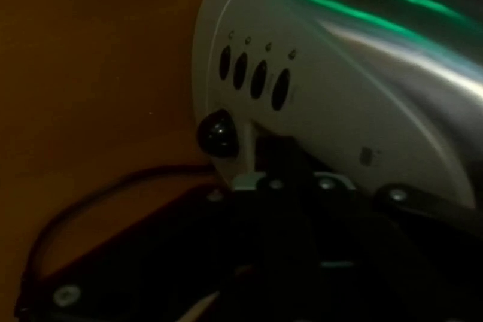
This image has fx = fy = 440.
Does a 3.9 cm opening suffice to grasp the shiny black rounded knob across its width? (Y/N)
Y.
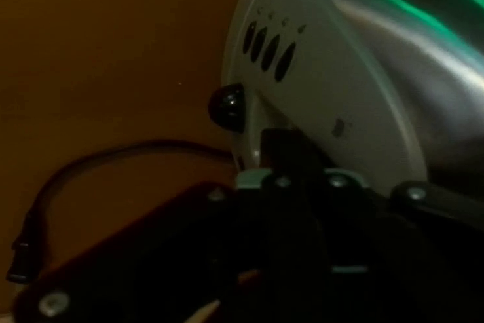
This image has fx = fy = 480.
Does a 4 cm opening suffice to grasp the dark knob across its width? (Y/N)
Y.
